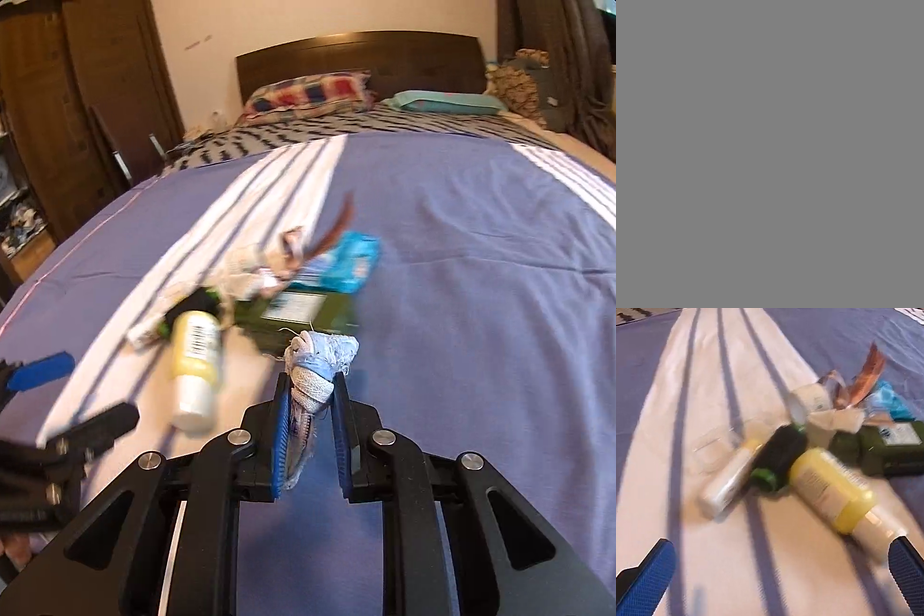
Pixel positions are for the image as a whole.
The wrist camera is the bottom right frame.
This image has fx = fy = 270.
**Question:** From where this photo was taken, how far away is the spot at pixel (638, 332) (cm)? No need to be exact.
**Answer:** approximately 50 centimetres

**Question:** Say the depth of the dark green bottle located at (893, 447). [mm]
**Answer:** approximately 177 millimetres

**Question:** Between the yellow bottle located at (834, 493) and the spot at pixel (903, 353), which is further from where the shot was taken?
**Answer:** the spot at pixel (903, 353)

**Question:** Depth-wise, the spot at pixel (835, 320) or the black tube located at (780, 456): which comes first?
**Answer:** the black tube located at (780, 456)

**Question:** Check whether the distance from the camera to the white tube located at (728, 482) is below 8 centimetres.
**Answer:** no

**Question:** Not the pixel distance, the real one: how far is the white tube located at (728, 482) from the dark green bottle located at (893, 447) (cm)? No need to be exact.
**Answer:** approximately 12 centimetres

